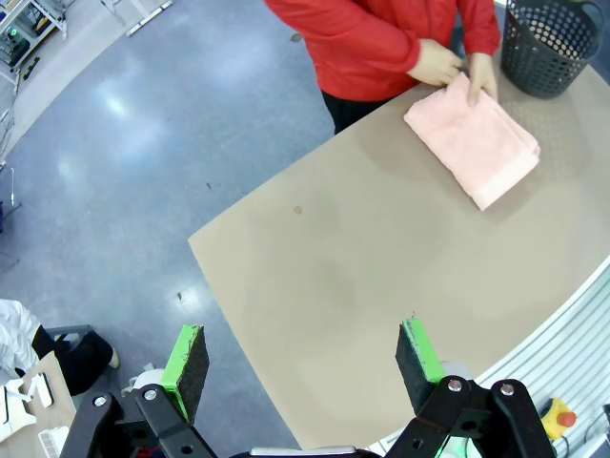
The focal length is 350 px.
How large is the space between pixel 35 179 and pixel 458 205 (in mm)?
3184

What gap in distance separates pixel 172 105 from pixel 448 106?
1953 mm

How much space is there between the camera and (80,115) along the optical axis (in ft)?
7.821

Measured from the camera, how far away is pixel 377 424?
600 millimetres

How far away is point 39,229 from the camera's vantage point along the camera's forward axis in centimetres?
217.6

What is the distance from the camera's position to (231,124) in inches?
75.95

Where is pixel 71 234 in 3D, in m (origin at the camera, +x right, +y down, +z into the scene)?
(-1.641, -0.002, 2.058)

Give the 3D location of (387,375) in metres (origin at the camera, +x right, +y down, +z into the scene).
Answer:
(0.161, 0.274, 0.621)

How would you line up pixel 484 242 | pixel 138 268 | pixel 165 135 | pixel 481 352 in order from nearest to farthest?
pixel 481 352, pixel 484 242, pixel 138 268, pixel 165 135

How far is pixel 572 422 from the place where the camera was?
0.517 m

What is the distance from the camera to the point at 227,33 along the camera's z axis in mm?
2169

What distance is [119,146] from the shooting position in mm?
2132

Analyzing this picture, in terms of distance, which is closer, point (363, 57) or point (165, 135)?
point (363, 57)

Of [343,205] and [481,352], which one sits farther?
[343,205]

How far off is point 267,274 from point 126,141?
195.9cm

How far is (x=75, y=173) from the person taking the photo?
2.199 metres

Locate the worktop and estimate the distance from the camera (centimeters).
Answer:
[362,277], 68.1 centimeters

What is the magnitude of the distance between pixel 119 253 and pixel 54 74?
2572 millimetres
